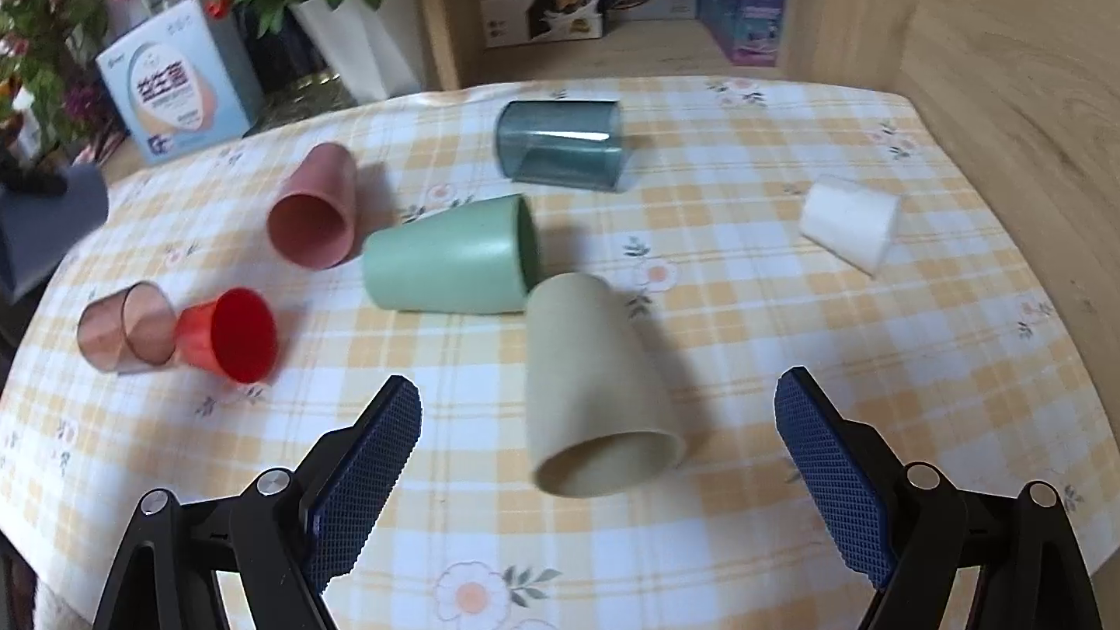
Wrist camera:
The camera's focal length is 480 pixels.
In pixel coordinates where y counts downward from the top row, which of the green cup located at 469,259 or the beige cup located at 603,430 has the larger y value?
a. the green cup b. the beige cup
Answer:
b. the beige cup
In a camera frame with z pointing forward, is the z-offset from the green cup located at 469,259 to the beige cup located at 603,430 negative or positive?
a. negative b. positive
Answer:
a. negative
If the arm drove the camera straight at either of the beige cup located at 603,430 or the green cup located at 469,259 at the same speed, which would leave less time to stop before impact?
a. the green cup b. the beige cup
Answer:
b. the beige cup
